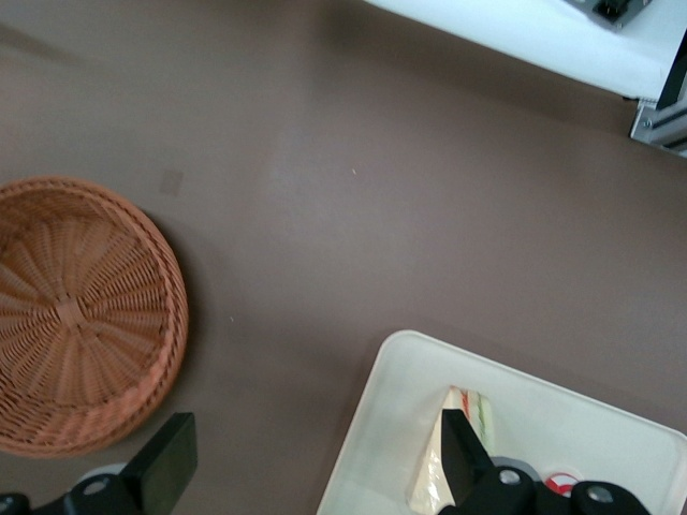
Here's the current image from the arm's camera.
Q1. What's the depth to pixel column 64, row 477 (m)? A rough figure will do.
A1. The depth is 0.49 m.

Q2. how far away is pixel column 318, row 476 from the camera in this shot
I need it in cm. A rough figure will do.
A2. The camera is 48 cm from pixel column 318, row 476.

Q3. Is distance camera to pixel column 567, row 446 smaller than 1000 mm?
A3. Yes.

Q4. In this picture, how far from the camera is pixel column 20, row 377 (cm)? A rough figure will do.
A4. The depth is 47 cm.

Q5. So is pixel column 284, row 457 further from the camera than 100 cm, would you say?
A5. No.

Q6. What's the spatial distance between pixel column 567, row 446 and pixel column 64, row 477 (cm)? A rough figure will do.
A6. Close to 59 cm.

